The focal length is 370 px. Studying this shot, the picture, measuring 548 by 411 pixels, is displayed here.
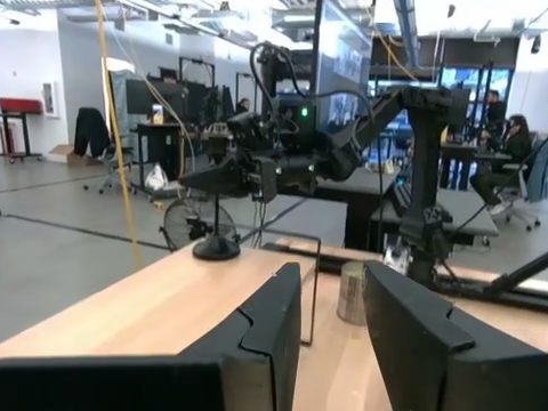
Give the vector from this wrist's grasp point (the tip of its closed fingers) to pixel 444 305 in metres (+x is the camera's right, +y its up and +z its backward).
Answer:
(0.019, 0.000, 0.035)

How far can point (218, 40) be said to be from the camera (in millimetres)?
5869

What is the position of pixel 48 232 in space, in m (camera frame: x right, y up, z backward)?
(-2.112, -0.253, -3.562)

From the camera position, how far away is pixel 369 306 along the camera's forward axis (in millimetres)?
96

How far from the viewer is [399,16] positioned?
190.85 inches

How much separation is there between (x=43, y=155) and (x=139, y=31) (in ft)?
8.54

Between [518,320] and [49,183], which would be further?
[49,183]

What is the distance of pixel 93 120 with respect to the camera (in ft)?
18.50

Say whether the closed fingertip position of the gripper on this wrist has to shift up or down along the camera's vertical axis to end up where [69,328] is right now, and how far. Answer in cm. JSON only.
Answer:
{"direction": "down", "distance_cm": 9.3}

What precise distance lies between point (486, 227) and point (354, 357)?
729mm

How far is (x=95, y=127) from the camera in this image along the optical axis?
563.9 centimetres

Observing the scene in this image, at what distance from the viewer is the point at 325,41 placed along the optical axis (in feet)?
3.71

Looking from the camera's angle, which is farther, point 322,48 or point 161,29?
point 161,29

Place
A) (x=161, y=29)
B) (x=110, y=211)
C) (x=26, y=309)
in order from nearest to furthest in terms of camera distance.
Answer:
(x=26, y=309), (x=110, y=211), (x=161, y=29)

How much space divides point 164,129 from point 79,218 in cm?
193.6

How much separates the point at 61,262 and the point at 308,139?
2.97 meters

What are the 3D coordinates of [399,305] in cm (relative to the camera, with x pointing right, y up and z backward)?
(2.6, -2.1, -7.5)

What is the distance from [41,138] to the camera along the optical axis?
6.18 metres

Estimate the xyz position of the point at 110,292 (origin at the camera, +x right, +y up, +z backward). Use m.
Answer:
(-0.181, -0.097, -0.417)

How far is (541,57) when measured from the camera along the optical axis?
15.885 feet

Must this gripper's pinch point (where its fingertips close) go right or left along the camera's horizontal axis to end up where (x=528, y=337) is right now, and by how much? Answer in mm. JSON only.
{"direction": "right", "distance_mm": 427}

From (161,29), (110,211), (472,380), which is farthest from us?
(161,29)

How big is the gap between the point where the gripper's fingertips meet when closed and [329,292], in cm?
67.5

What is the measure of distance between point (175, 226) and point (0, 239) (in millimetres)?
1685

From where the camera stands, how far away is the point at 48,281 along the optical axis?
259.2cm

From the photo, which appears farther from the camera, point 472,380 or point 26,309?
point 26,309

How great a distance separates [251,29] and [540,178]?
455.3cm
